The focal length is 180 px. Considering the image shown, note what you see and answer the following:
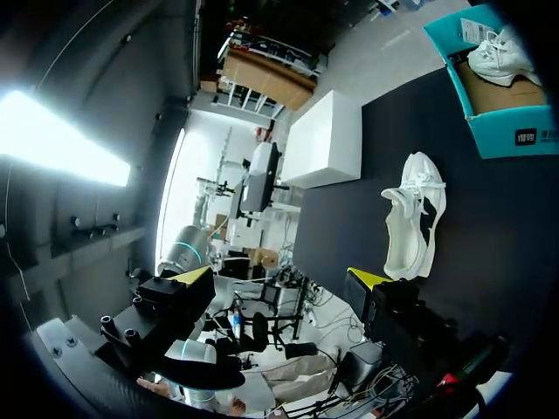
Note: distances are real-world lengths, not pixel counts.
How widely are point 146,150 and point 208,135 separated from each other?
173.2cm

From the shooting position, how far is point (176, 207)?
426.2cm

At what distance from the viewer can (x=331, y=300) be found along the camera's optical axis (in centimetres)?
157.4

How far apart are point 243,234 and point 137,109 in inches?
139.61

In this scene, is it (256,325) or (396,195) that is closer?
(396,195)

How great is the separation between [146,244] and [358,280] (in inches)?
211.99

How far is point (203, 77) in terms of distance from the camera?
3.651 meters

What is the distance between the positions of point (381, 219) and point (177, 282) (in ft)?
1.664

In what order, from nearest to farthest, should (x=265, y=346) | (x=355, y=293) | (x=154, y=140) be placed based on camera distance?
(x=355, y=293), (x=265, y=346), (x=154, y=140)

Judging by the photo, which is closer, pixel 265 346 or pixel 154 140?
pixel 265 346

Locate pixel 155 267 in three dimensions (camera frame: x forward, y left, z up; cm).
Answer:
(401.2, 345.8, -169.2)

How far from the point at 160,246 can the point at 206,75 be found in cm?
469.7

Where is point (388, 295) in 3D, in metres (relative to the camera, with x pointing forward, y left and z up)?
(0.061, -0.045, -0.038)

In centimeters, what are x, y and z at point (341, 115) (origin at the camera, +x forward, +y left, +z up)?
(54.6, -20.4, 30.4)

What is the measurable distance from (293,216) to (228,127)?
330.6 cm

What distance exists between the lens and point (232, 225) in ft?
12.959

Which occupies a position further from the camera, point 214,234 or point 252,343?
point 214,234

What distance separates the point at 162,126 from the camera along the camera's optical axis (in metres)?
3.859

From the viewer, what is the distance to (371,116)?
542 mm

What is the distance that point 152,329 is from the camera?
0.149ft

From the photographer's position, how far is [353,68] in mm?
1813

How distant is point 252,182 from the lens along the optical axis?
2187 mm

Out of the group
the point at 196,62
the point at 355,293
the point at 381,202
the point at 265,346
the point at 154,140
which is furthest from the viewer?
the point at 154,140
